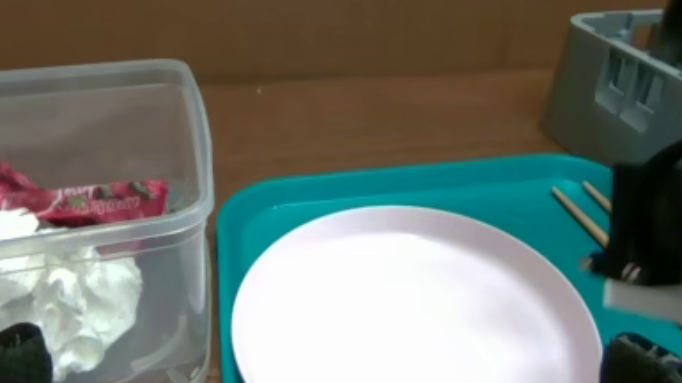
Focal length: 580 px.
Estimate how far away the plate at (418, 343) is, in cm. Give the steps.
Real span ≈ 18.3 cm
Edge pixels: (231, 339), (597, 335)
Span in the image = √((597 - 231)² + (339 - 335)²) = 366 px
Depth = focal length · real span / span in the image = 580 · 18.3 / 366 = 29.0 cm
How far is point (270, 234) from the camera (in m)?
0.387
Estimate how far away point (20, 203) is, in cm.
35.2
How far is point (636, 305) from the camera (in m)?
0.190
